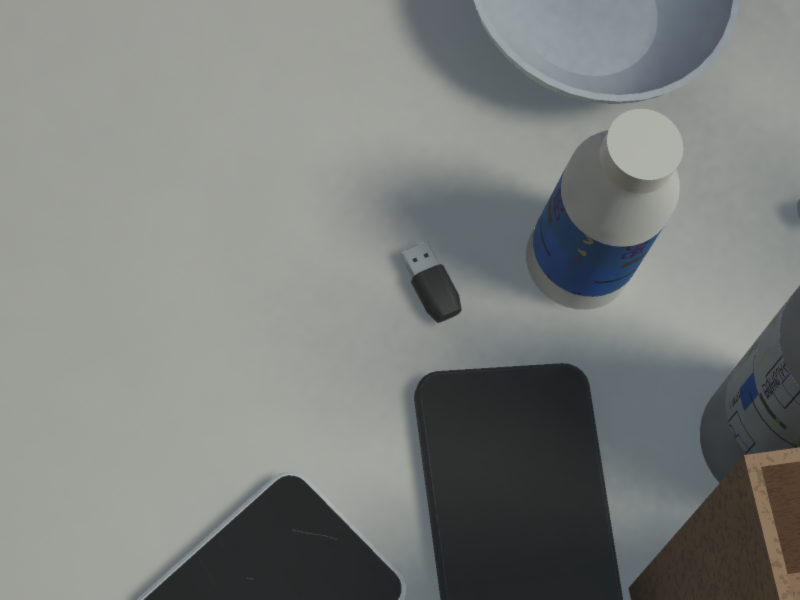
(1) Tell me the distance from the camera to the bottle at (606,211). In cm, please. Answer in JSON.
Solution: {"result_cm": 106.5}
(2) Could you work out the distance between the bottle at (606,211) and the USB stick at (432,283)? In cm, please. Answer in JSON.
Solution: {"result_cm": 9.6}
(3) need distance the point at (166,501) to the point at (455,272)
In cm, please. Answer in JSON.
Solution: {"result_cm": 15.8}
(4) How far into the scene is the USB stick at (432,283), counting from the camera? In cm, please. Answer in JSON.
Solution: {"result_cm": 112.8}
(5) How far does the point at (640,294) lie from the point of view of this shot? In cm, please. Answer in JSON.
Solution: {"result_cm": 115.3}
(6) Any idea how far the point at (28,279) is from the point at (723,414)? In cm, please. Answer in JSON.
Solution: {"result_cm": 28.6}
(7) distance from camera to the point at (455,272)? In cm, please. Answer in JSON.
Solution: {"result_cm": 114.3}
